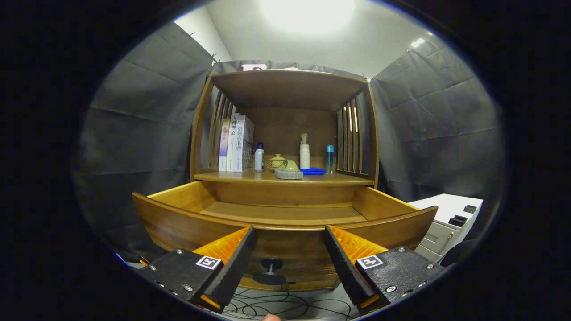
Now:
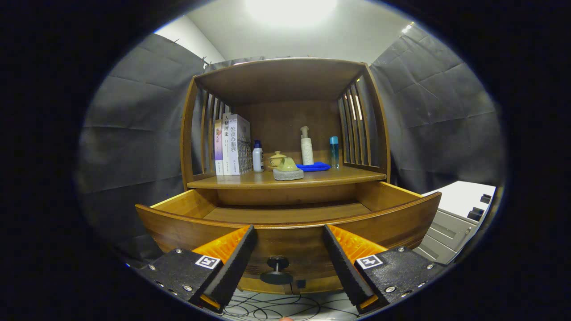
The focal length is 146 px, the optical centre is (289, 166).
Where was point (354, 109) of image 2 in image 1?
[351, 121]
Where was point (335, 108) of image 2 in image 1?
[334, 119]
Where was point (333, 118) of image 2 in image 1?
[331, 128]
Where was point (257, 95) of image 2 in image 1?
[265, 100]
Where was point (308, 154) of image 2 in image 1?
[305, 159]
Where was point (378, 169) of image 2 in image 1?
[367, 176]
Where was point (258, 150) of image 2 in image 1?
[260, 151]
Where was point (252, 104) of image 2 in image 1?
[258, 107]
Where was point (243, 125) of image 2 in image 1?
[249, 126]
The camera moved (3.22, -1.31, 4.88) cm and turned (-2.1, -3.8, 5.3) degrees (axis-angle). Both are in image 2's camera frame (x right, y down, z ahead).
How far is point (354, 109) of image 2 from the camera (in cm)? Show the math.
Match in image 1: (351, 121)
Lens distortion: too large to triangulate
Estimated depth: about 45.2 cm
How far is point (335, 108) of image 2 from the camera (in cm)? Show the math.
Match in image 1: (334, 119)
Lens distortion: too large to triangulate
Estimated depth: about 63.3 cm
